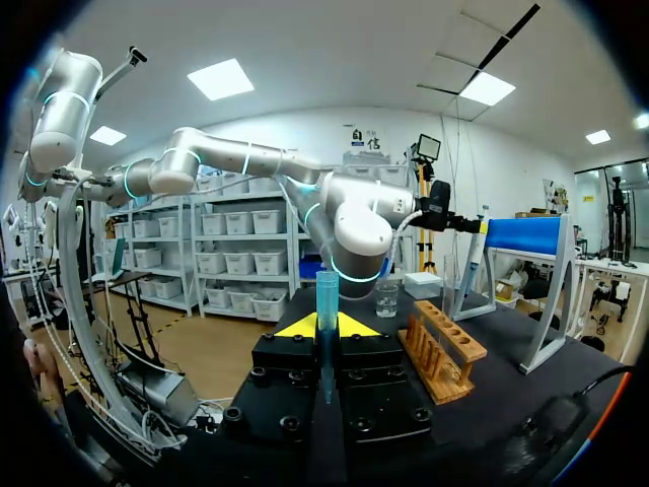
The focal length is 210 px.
which is deeper point x=249, y=358 or the pipette at x=475, y=254
1. point x=249, y=358
2. the pipette at x=475, y=254
1. point x=249, y=358
What's the depth to point x=506, y=273?
1. 2.4 m
2. 0.7 m
3. 1.3 m
1. 2.4 m
I'm trying to tell which is farther from the camera, point x=208, y=209 or point x=265, y=62.
1. point x=265, y=62
2. point x=208, y=209
2. point x=208, y=209
Camera distance of point x=482, y=229?
1. 0.4 m
2. 0.2 m
1. 0.4 m
For this image, determine the depth of point x=168, y=139.
1. 2.6 m
2. 5.5 m
1. 2.6 m
Could you tell me how far apart point x=208, y=209 and the pipette at x=475, y=254 really are?
1. 10.3 m
2. 2.8 m
3. 5.4 m
2. 2.8 m
Depth estimate for point x=427, y=226, please.
1. 0.2 m
2. 0.7 m
3. 0.3 m
4. 0.4 m
4. 0.4 m
